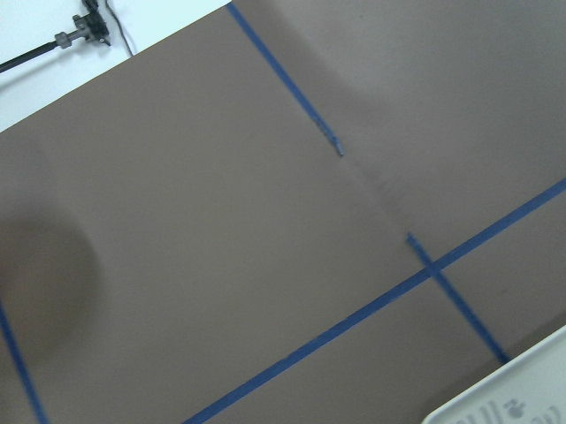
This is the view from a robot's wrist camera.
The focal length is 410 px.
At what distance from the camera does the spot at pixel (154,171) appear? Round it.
46 cm
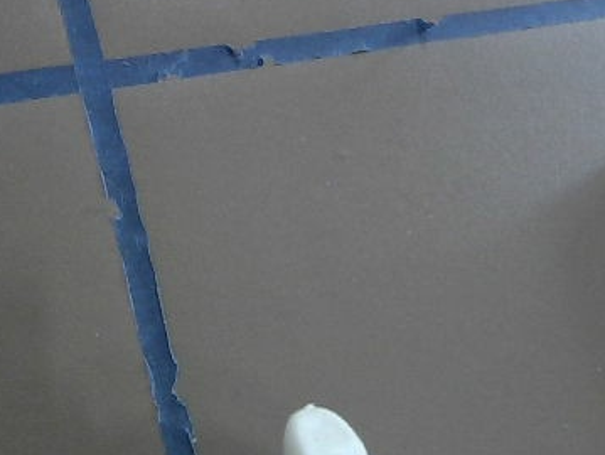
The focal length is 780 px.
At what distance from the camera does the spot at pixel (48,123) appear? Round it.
24 cm
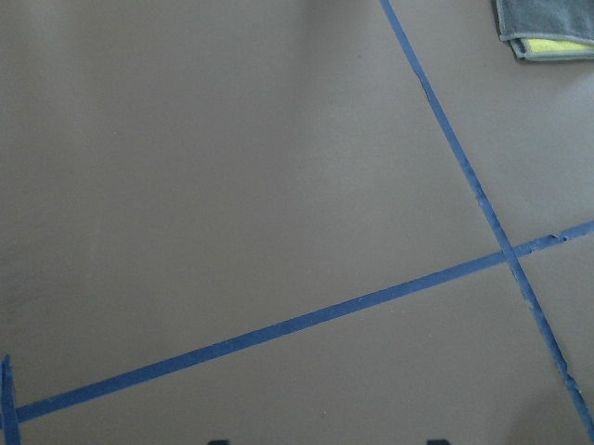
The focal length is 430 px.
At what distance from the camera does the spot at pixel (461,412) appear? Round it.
33 cm
